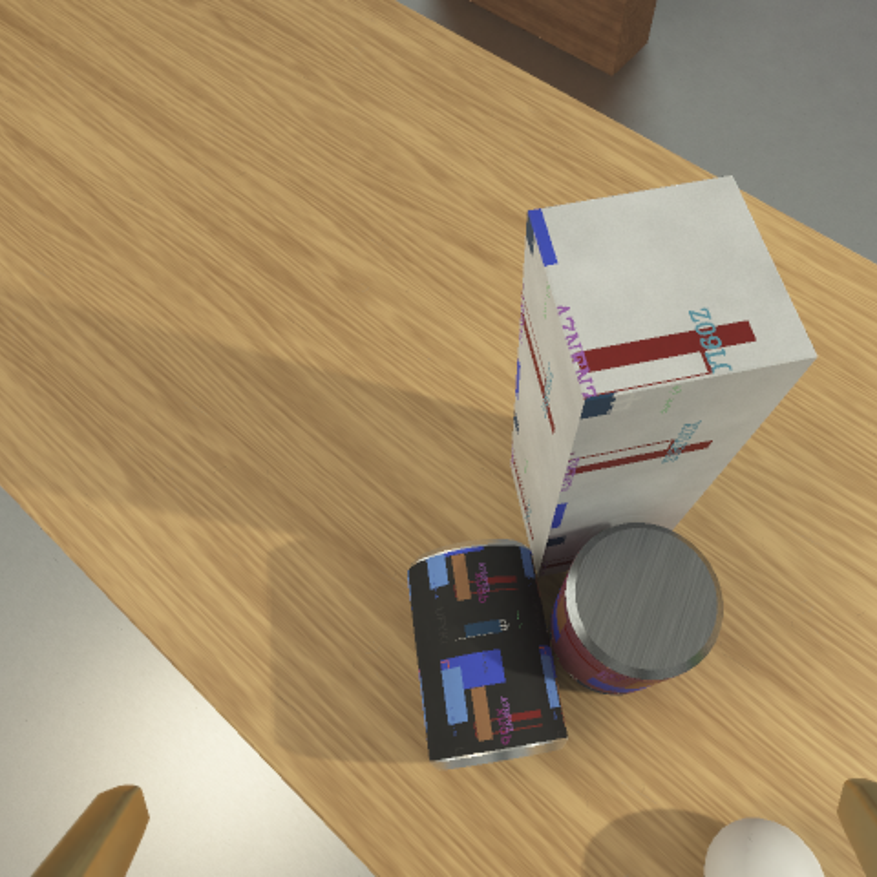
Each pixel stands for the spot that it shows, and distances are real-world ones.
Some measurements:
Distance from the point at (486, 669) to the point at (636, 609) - 8.2 cm
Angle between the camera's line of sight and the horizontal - 66°
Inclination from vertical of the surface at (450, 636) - 64°
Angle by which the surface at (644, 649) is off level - 0°
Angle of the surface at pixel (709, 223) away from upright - 90°
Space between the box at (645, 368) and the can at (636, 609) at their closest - 0.4 cm
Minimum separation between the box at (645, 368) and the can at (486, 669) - 0.4 cm
